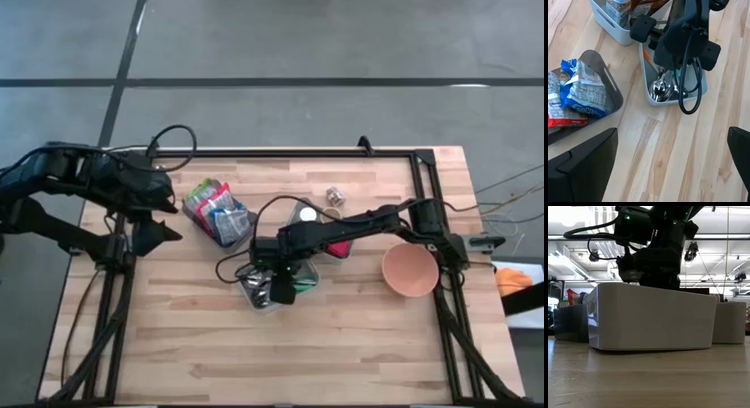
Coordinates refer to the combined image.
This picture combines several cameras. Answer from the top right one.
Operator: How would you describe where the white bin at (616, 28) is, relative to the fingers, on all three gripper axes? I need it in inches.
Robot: The TCP reaches the white bin at (616, 28) after a tool-frame translation of 4.1 inches left, 2.9 inches up and 13.6 inches forward.
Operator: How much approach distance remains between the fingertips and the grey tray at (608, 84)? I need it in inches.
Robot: The gripper's remaining advance to be level with the grey tray at (608, 84) is 11.7 inches.
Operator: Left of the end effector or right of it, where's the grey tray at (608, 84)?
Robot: Measured against the claw, the grey tray at (608, 84) lies left.
